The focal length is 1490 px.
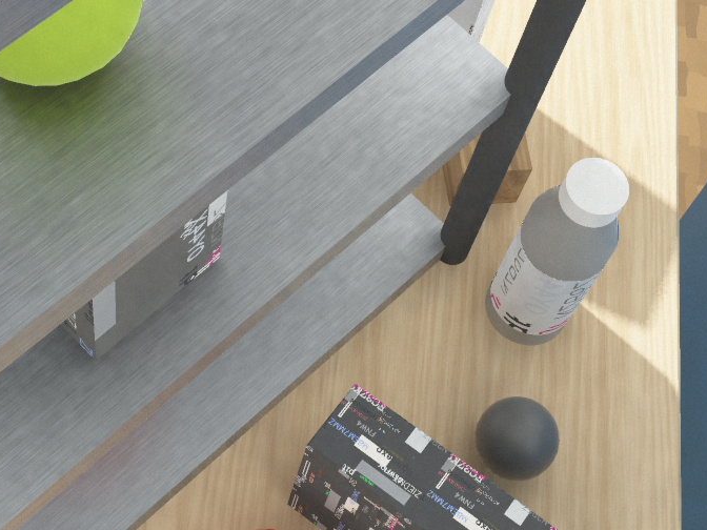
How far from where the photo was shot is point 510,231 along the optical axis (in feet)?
2.745

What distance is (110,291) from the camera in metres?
0.544

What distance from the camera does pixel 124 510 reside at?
2.371ft

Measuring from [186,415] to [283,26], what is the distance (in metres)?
0.312

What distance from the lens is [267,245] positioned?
621 mm

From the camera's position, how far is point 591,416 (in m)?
0.795

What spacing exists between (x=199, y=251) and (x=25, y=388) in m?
0.086

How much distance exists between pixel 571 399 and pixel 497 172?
143 millimetres

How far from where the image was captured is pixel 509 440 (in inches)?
29.15

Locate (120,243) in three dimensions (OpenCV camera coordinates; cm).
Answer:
(-6.9, -0.6, 44.2)

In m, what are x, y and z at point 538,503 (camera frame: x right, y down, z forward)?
(0.095, 0.123, 0.771)

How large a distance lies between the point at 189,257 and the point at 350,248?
22.4cm

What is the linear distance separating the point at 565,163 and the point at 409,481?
0.267m

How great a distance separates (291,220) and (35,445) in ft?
0.467

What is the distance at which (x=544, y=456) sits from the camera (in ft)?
2.444

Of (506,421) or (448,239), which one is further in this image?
(448,239)

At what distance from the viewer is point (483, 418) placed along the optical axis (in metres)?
0.755

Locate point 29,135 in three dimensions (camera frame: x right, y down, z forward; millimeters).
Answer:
(-99, -40, 453)

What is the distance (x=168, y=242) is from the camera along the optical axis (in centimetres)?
55.4
